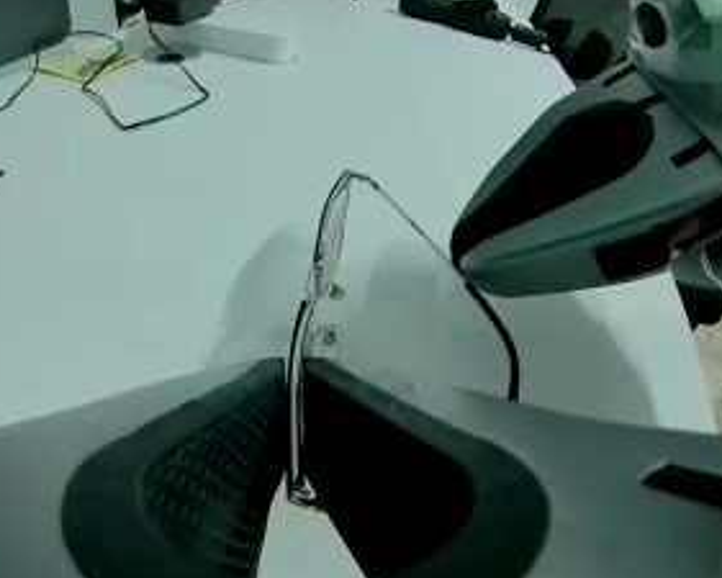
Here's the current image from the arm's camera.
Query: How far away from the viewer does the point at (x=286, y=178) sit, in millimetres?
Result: 244 mm
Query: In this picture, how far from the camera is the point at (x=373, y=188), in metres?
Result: 0.254 m
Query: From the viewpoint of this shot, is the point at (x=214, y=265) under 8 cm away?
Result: no
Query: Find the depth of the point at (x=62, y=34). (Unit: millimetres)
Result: 281 mm
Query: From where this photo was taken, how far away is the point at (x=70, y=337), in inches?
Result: 5.8 in
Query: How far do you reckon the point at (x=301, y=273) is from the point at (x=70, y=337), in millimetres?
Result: 115 mm
